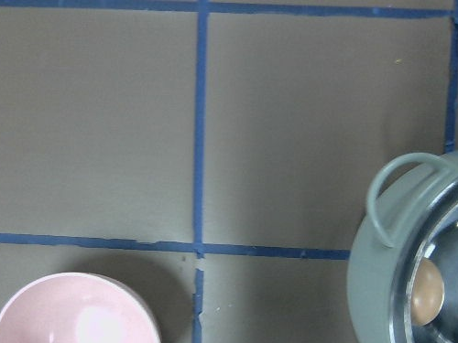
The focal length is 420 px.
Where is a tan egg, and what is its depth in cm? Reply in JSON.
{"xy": [428, 297], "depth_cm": 38.3}
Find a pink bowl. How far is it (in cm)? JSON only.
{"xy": [67, 331], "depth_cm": 45.5}
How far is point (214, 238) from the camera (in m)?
0.466
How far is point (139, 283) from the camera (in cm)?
46.8
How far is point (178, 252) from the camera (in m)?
0.464
